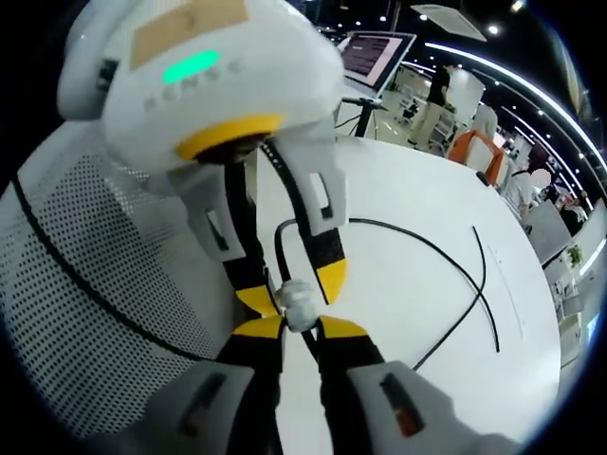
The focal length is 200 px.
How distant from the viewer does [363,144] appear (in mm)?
553

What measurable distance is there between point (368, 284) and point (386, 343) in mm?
86

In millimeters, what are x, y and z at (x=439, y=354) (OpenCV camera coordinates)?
(195, 179, 194)

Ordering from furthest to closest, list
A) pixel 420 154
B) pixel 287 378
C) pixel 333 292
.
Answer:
pixel 420 154 > pixel 287 378 > pixel 333 292

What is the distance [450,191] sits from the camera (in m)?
0.493

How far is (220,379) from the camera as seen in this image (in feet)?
0.154

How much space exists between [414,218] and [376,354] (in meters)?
0.369

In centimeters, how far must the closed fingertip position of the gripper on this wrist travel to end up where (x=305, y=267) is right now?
13.6

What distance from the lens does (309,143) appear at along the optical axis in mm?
84

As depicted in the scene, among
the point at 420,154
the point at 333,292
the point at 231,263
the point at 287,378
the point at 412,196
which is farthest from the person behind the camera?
the point at 420,154

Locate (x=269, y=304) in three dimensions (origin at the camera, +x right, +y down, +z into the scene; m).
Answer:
(-0.023, 0.051, 0.127)

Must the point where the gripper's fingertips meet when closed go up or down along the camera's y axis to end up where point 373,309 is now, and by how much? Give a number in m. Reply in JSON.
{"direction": "down", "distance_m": 0.043}

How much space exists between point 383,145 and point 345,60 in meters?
0.366

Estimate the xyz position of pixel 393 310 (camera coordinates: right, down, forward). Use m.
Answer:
(0.121, 0.110, 0.236)

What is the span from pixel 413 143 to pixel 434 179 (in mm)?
3036

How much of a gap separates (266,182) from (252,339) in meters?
0.316

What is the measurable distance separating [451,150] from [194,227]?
248.4 centimetres

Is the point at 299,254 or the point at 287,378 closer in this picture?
the point at 287,378

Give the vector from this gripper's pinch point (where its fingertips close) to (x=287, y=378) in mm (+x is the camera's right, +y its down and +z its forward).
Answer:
(-21, 97, 43)

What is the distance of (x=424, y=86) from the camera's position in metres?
3.074

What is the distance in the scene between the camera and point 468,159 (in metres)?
1.470

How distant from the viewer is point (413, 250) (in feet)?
1.019

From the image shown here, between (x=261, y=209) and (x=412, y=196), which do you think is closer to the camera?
(x=261, y=209)

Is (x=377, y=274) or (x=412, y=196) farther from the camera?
(x=412, y=196)

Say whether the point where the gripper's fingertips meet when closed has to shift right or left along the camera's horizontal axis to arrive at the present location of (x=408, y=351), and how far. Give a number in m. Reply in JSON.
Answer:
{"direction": "right", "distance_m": 0.133}

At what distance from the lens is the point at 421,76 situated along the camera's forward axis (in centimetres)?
306.7

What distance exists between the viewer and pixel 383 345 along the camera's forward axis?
204mm
